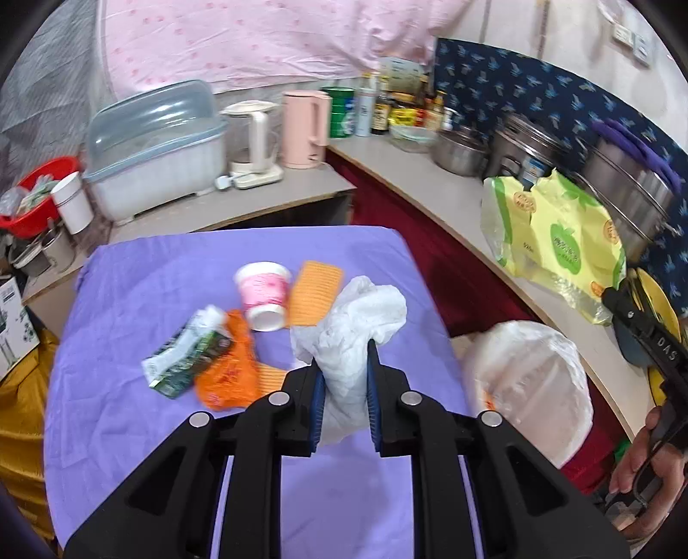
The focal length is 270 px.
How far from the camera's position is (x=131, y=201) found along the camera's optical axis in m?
0.486

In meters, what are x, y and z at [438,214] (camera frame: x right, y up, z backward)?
(0.213, 0.149, -0.565)

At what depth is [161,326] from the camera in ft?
1.079

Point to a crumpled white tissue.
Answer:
(357, 326)

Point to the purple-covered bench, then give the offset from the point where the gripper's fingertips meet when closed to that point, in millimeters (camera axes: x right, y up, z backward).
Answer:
[128, 293], offset (-380, 11, -220)

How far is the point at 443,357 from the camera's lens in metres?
0.366

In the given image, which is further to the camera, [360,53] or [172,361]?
[360,53]

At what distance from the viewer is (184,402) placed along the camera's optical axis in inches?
10.40

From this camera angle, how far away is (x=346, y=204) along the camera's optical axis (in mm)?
756

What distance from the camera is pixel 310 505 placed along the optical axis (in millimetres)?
211

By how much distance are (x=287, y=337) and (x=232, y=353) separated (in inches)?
3.34

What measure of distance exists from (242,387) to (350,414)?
204mm

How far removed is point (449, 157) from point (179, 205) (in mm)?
814

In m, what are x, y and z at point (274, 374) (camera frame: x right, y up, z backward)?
(-0.082, -0.110, -0.287)

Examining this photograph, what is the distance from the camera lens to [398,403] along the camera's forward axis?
2.88 inches

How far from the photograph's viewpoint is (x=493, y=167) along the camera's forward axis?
666mm

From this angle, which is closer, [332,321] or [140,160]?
[332,321]

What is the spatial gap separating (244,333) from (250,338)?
0.012 meters
